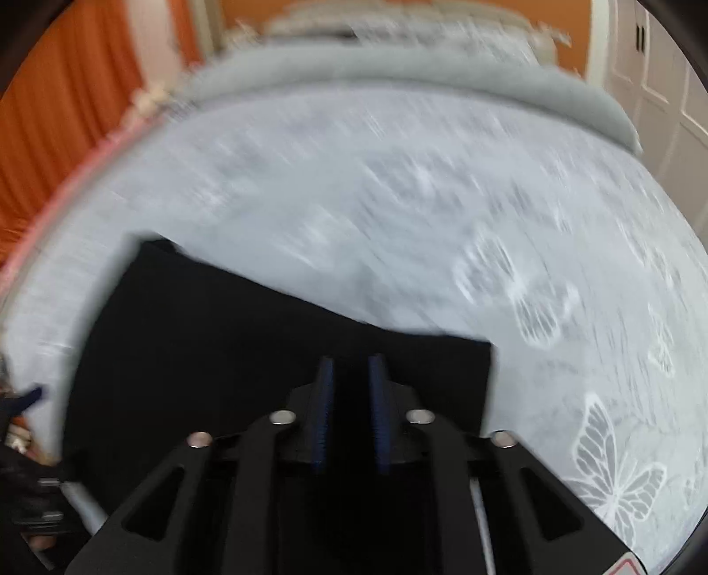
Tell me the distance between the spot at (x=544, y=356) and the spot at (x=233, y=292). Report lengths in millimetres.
222 mm

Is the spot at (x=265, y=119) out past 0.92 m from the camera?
nope

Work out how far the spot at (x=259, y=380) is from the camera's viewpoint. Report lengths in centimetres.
14 cm

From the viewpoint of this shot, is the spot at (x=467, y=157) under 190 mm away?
nope

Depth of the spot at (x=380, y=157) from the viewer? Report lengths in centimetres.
33 cm

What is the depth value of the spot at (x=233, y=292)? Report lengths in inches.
6 in

